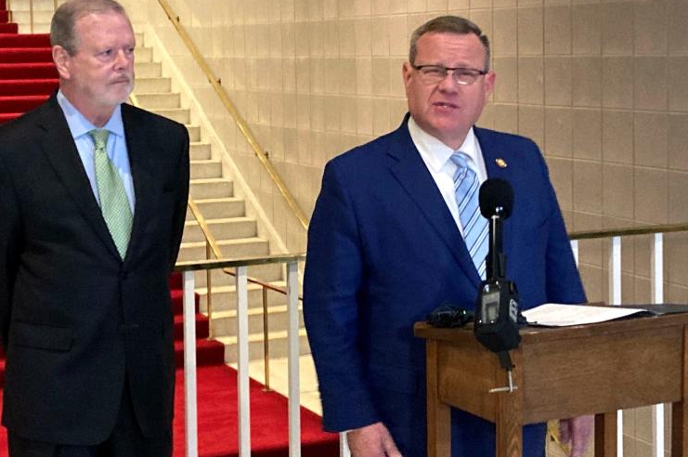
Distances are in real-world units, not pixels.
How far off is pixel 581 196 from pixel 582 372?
3816 millimetres

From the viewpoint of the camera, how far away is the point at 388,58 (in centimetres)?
820

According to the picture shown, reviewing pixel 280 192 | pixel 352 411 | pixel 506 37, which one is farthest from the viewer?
pixel 280 192

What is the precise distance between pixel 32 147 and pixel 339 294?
32.5 inches

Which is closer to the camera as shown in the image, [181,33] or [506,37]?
[506,37]

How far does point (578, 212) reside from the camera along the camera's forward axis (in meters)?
6.56

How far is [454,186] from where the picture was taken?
9.81 ft

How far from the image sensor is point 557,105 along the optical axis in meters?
6.64

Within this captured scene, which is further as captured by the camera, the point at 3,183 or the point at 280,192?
the point at 280,192

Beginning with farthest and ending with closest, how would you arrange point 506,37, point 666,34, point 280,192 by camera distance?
point 280,192 > point 506,37 > point 666,34

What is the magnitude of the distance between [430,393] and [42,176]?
40.6 inches

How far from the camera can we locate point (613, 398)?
9.34 feet

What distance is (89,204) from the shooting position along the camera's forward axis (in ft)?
10.5

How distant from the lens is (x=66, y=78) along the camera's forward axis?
127 inches

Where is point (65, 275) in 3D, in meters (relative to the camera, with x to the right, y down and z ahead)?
(-0.63, 0.11, 3.19)

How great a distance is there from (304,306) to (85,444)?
25.8 inches

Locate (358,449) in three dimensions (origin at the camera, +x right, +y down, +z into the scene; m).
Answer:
(0.03, 0.45, 2.89)

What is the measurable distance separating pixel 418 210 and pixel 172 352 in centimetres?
82

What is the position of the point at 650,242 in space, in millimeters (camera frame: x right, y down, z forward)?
(1314, 62, 6122)

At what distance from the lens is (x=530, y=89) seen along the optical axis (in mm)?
6832

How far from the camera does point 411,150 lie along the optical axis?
9.69 ft

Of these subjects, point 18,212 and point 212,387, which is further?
point 212,387

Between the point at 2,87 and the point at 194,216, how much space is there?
2.17m
